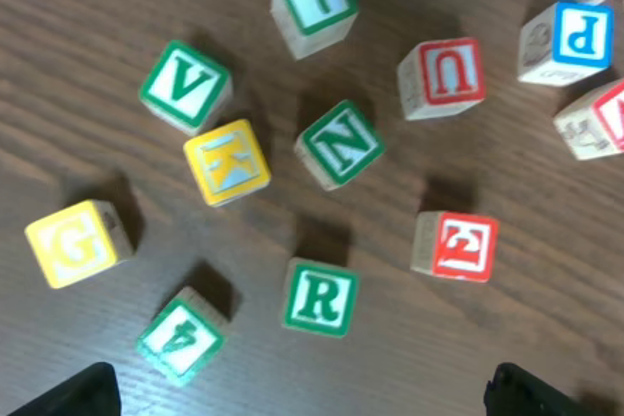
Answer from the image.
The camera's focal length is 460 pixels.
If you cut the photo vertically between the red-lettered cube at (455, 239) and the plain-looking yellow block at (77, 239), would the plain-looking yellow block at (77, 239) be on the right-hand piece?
no
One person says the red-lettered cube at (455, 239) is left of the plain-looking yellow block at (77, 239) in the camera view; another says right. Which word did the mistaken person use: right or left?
left
